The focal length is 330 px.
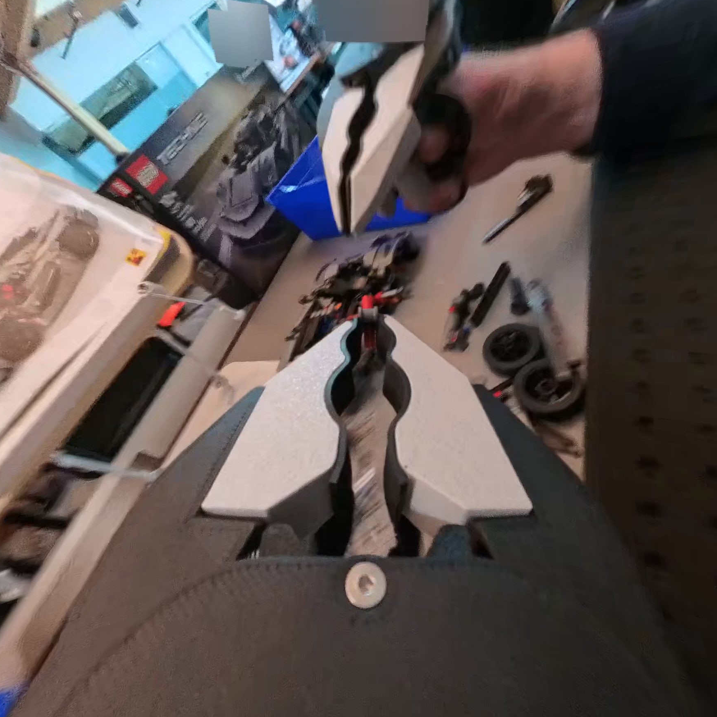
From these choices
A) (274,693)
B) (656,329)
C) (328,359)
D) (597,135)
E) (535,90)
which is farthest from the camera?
(597,135)

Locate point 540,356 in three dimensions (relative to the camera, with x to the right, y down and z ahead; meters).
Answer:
(0.134, -0.002, 0.239)

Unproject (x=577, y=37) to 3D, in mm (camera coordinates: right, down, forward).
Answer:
(155, -227, 226)

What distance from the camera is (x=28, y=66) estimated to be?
15.767 feet

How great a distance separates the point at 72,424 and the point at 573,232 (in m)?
0.48

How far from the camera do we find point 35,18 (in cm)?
467.0

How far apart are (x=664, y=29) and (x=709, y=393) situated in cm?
24.8

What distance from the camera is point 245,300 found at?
2.033 ft

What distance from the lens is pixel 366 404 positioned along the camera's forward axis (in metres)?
0.32

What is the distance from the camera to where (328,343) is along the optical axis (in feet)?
0.37

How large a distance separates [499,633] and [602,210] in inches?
12.58

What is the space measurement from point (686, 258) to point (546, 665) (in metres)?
0.26

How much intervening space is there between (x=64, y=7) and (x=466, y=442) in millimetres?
8002

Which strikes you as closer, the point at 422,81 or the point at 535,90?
the point at 422,81

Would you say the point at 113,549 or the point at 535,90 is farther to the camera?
the point at 535,90

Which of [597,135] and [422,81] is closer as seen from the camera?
[422,81]

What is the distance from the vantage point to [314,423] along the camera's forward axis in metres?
0.08

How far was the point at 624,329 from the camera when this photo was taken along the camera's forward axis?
20.0 centimetres

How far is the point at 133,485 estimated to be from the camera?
49.7cm

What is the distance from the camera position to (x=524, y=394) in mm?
222

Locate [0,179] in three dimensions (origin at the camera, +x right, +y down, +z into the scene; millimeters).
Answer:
(-359, -180, 341)

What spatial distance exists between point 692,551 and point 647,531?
0.01 m

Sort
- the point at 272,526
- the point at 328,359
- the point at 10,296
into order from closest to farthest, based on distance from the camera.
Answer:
1. the point at 272,526
2. the point at 328,359
3. the point at 10,296
